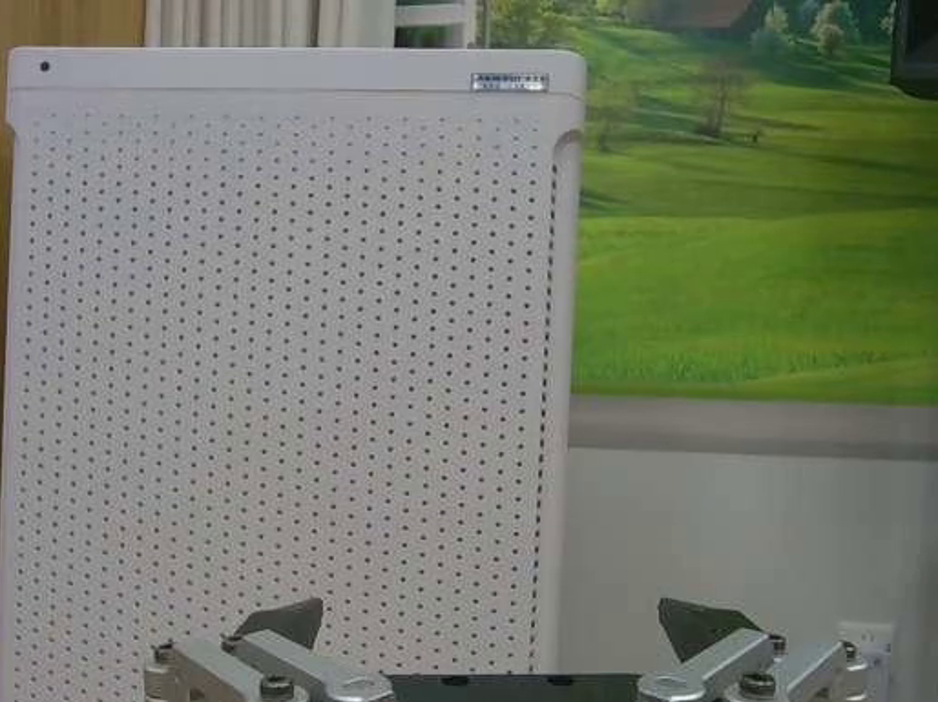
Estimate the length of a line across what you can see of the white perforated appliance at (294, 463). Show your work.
True size ≈ 53.0 cm
Edge pixels: (4, 457), (560, 470)
Apparent size = sqrt((560 - 4)^2 + (470 - 457)^2) = 556 px
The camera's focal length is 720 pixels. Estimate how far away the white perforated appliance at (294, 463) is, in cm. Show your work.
Distance from the camera = focal length * true size / apparent size = 720 * 53.0 / 556 = 68.6 cm
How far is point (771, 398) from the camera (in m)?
1.114
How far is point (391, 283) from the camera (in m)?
0.653
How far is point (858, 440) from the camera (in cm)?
110.2
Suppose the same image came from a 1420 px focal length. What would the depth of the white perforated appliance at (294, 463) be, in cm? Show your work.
Distance from the camera = focal length * true size / apparent size = 1420 * 53.0 / 556 = 135.4 cm
